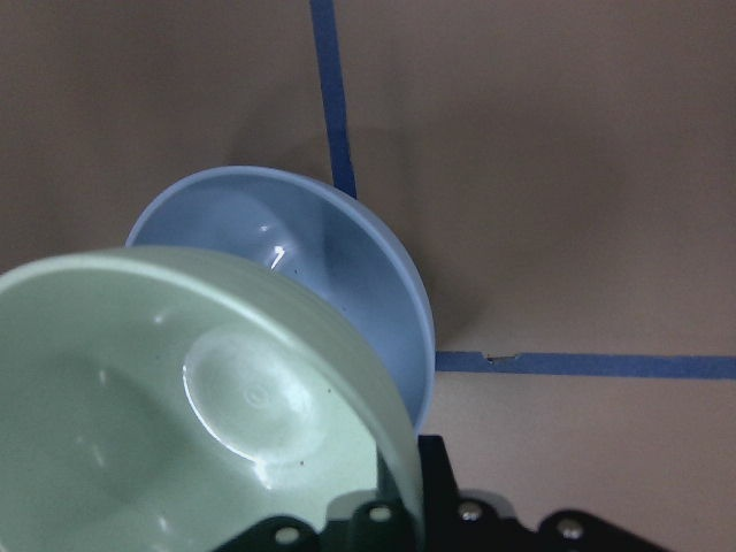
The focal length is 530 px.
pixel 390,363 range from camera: 24.3 centimetres
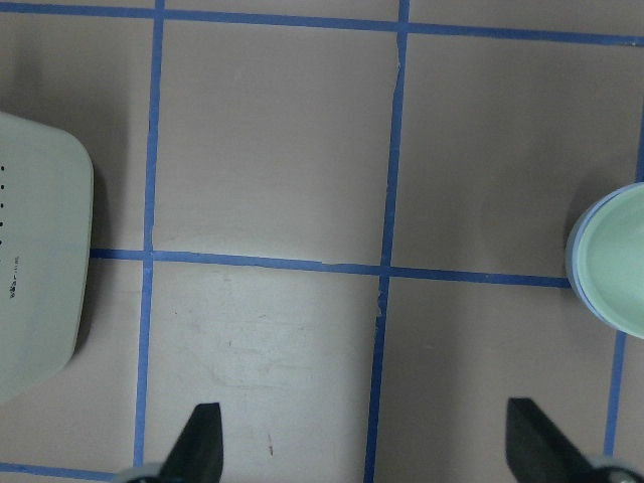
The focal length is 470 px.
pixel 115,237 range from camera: 47.5 centimetres
